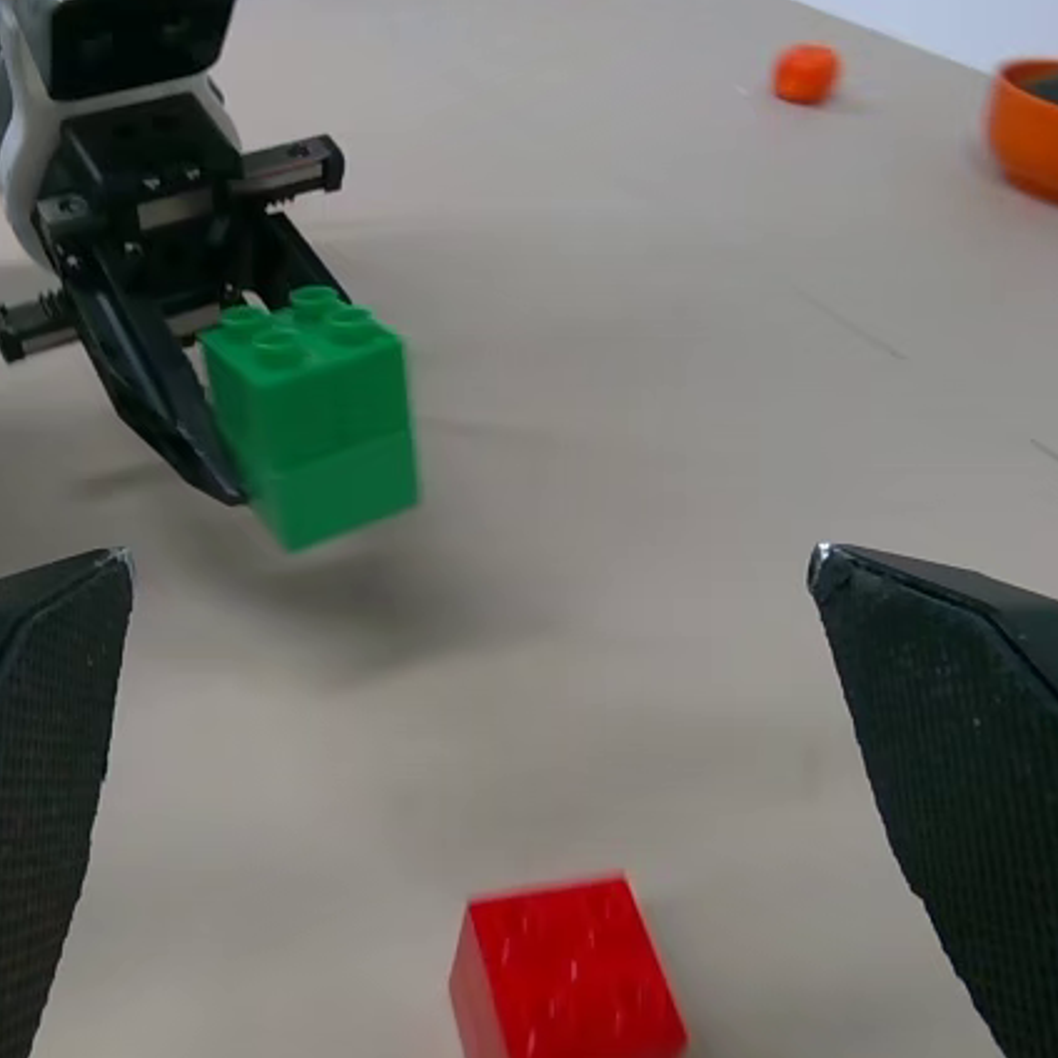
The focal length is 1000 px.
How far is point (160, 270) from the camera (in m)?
0.249
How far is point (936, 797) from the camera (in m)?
0.080
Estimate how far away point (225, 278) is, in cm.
26.1
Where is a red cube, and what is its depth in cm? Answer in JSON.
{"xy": [560, 989], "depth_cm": 16.5}
